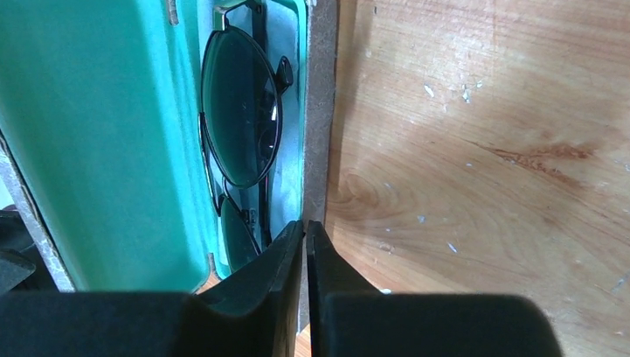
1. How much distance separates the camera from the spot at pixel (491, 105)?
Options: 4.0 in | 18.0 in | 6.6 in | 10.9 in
4.0 in
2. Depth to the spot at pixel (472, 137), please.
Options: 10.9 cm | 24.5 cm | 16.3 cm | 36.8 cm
10.9 cm
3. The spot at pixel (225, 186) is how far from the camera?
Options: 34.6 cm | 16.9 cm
16.9 cm
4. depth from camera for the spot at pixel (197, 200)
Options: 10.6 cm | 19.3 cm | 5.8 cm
19.3 cm
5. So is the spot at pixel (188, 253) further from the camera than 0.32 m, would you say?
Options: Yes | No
No
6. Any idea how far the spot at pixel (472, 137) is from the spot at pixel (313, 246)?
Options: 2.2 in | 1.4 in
2.2 in
